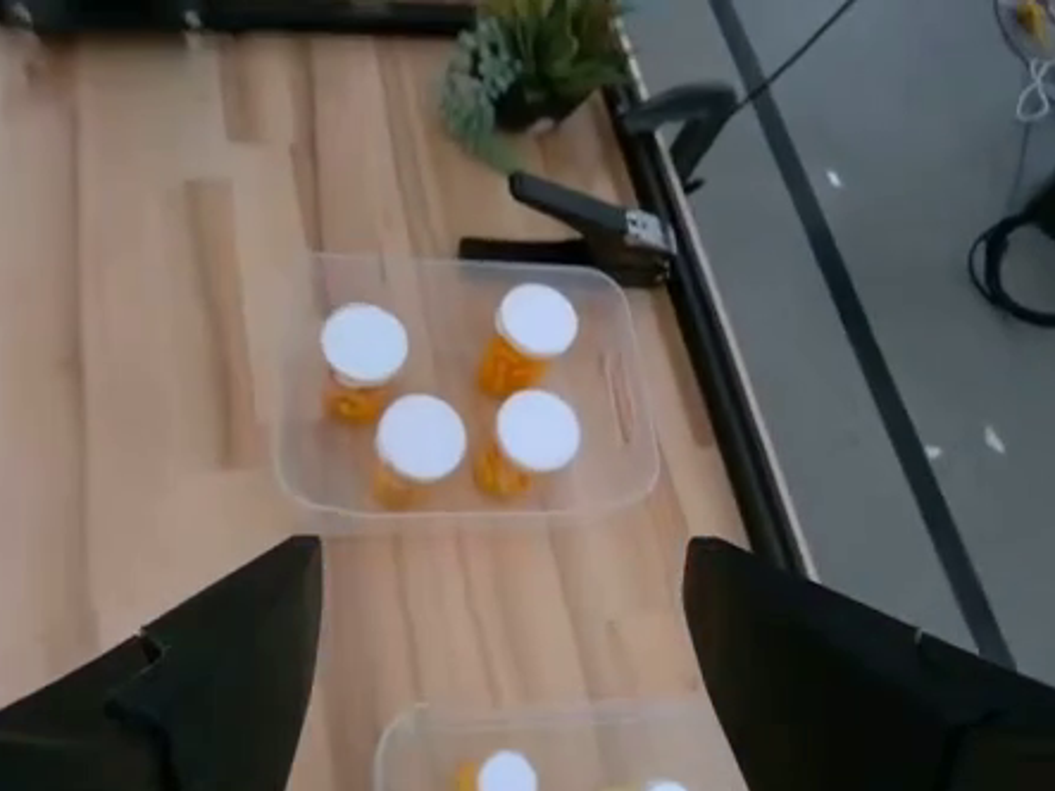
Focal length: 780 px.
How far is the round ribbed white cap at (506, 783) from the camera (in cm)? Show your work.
Physical size ≈ 2.7 cm
Endpoints: (477, 783), (537, 783)
Apparent size = 537 - 477 = 60 px
Distance from the camera = focal length × physical size / apparent size = 780 × 2.7 / 60 = 35.1 cm
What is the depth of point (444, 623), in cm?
42.8
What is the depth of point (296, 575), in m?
0.090
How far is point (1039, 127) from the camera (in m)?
2.138
